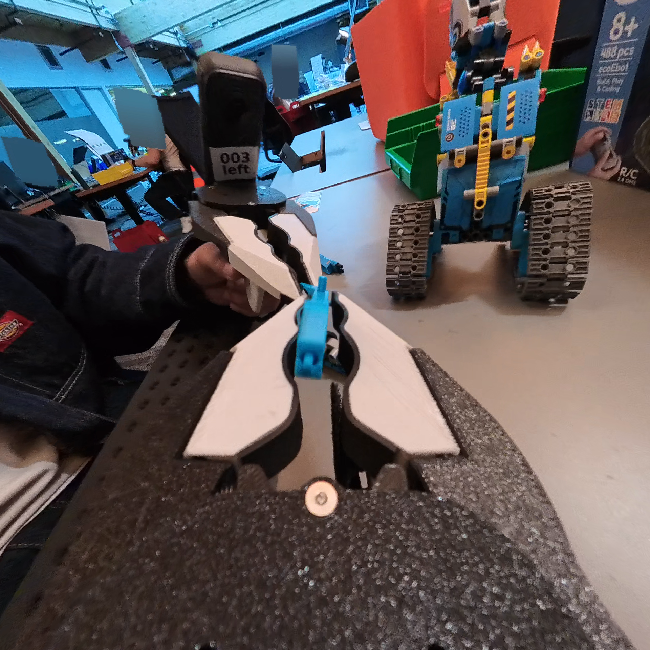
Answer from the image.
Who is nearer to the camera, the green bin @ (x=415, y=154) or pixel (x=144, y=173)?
the green bin @ (x=415, y=154)
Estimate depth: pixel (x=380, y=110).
73.5 cm
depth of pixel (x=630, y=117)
31.0 cm
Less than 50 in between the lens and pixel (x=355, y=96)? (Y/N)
N
